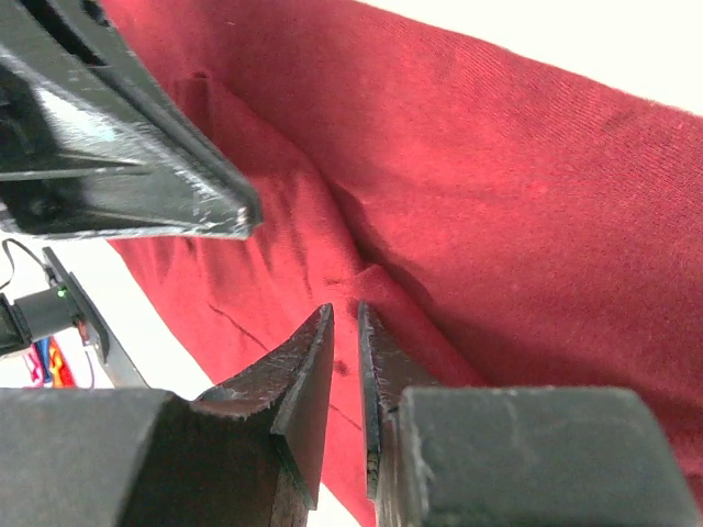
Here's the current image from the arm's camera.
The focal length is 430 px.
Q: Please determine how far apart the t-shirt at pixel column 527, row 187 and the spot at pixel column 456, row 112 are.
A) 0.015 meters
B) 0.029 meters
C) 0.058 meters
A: B)
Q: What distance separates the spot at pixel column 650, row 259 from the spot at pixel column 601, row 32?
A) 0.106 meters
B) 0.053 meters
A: B)
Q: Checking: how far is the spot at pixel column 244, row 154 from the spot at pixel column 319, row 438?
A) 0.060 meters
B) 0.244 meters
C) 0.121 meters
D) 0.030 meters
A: C)
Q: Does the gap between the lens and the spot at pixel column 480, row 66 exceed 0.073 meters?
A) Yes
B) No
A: A)
